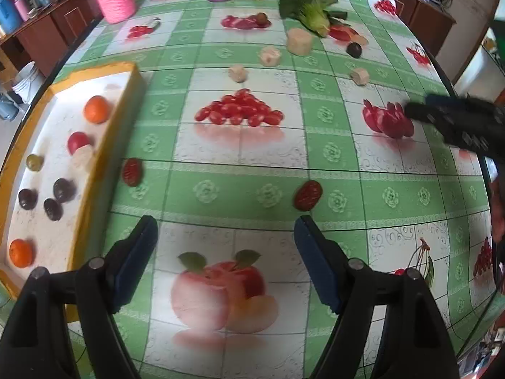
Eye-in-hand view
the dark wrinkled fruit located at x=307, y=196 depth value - 7.0 inches.
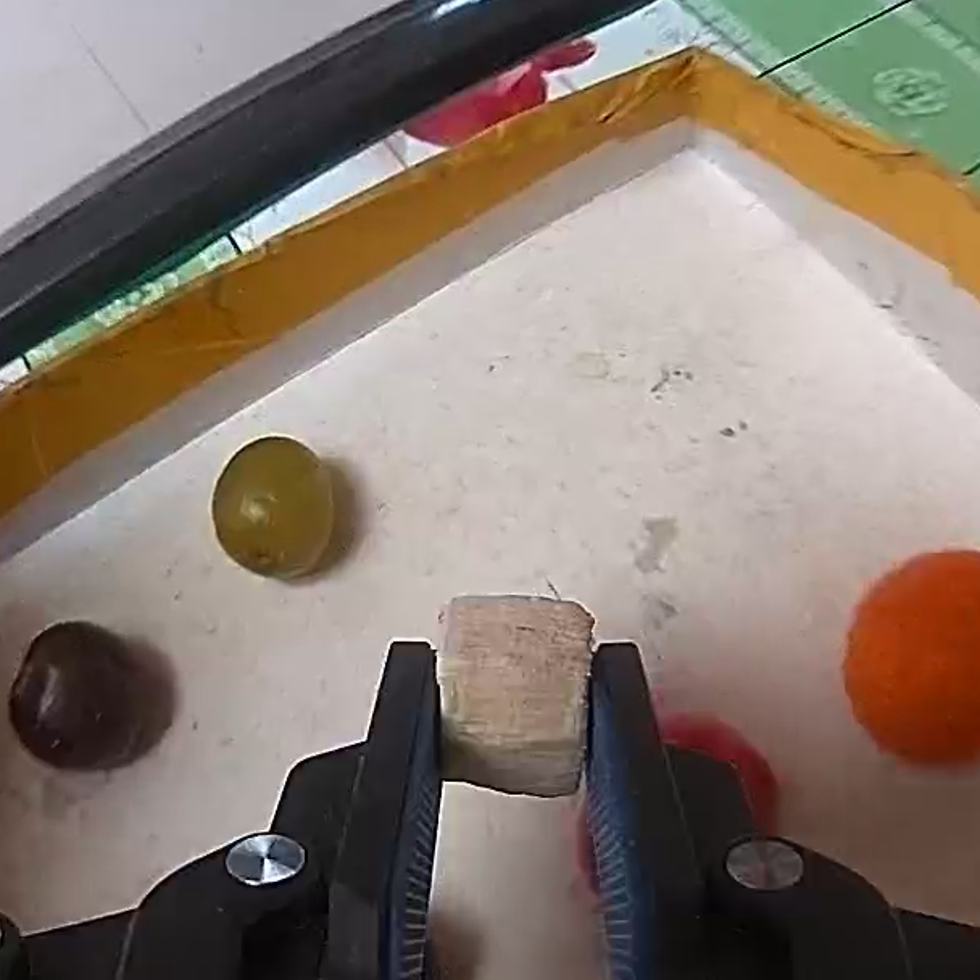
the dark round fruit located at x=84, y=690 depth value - 6.3 inches.
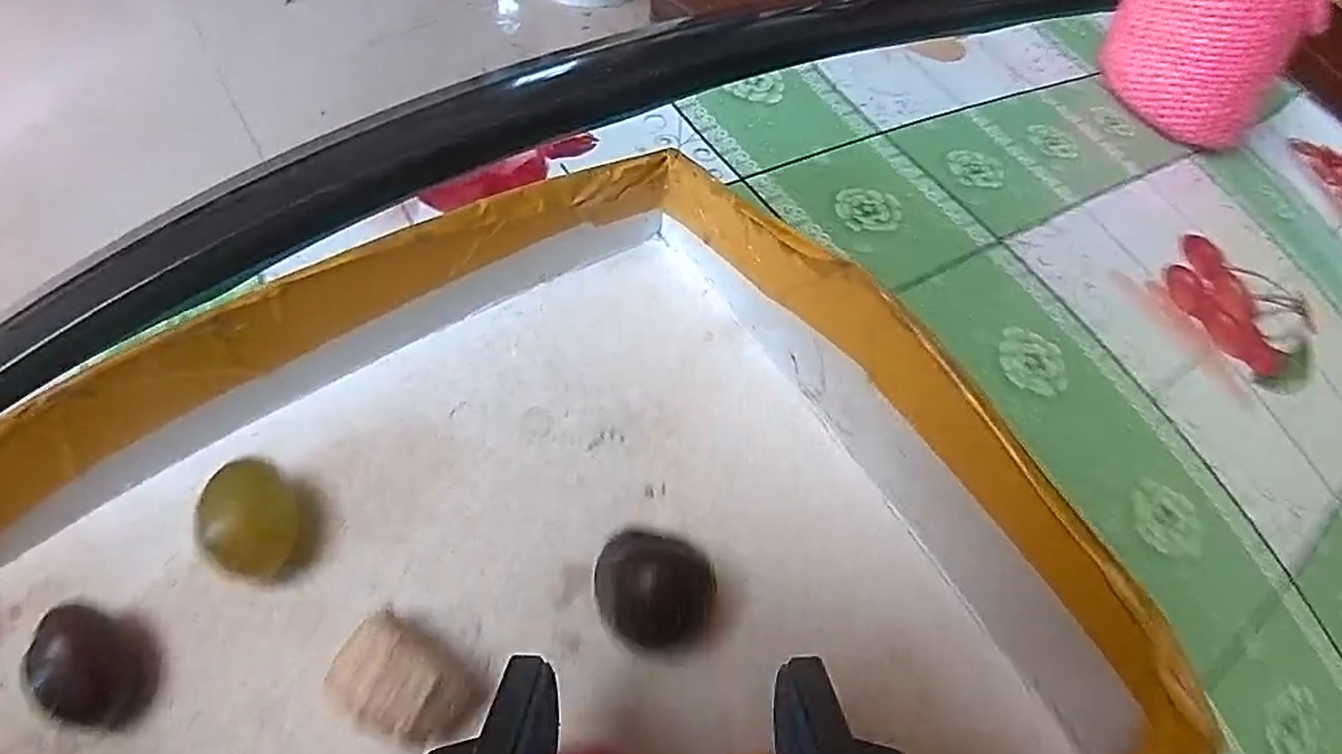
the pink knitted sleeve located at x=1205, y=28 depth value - 8.9 inches.
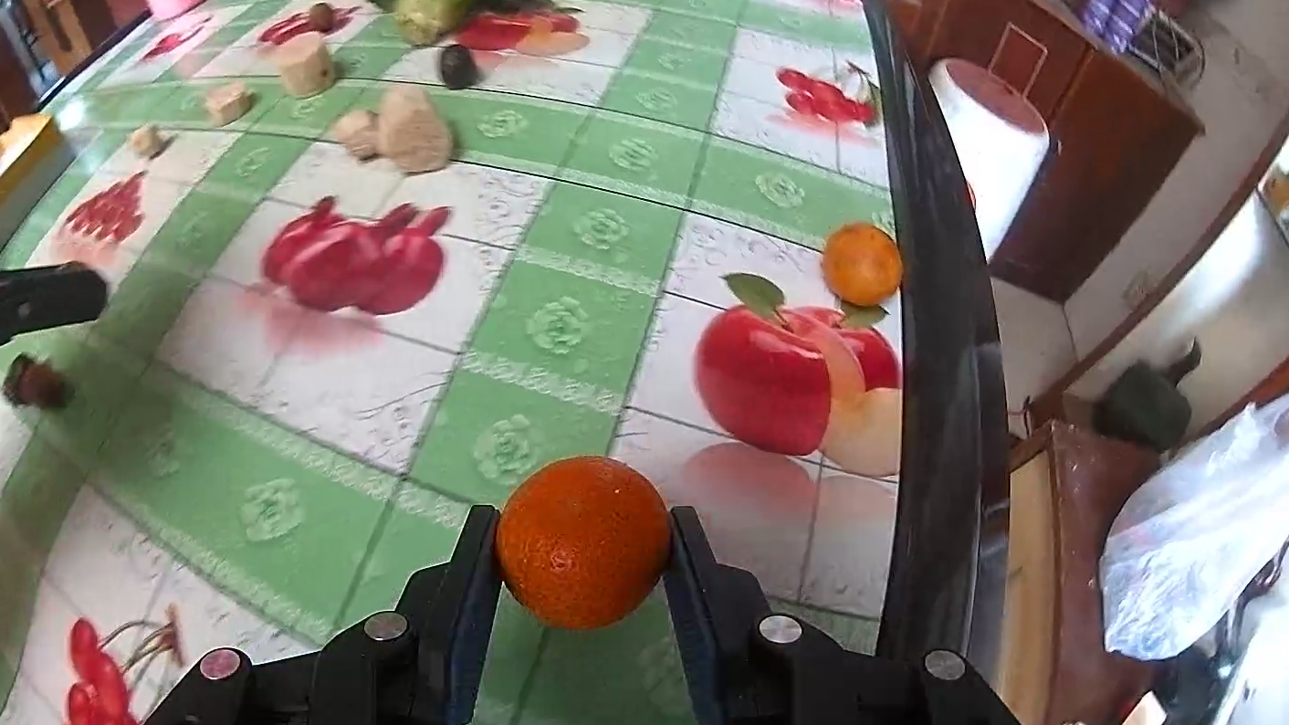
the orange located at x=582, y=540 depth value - 3.8 inches.
